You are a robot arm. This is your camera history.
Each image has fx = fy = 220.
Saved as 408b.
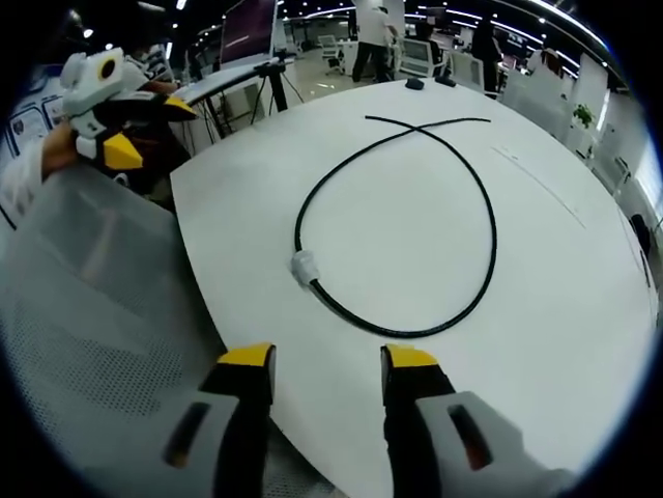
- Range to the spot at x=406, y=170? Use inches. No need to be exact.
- Approx. 12 in
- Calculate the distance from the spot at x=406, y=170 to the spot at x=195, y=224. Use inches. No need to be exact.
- Approx. 13 in
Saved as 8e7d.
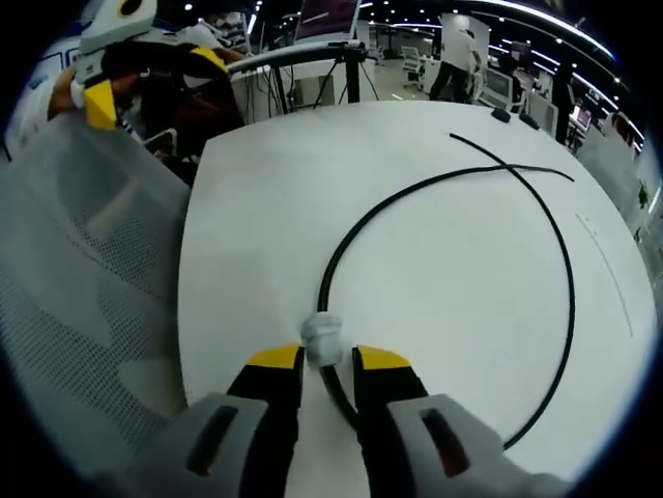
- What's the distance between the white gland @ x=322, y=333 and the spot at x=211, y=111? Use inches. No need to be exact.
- Approx. 60 in
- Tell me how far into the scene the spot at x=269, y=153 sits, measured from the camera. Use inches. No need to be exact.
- Approx. 11 in
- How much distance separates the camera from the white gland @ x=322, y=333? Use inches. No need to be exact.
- Approx. 5 in
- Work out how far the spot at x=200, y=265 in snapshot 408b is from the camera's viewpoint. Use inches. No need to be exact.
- Approx. 9 in
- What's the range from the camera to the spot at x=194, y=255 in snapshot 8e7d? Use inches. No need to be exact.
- Approx. 7 in
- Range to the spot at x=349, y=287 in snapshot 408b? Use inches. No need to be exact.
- Approx. 8 in
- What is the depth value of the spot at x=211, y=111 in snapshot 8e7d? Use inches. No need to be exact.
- Approx. 41 in
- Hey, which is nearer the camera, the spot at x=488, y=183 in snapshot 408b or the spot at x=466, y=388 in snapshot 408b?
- The spot at x=466, y=388 in snapshot 408b
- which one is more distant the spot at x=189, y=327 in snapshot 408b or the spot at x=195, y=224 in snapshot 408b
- The spot at x=195, y=224 in snapshot 408b
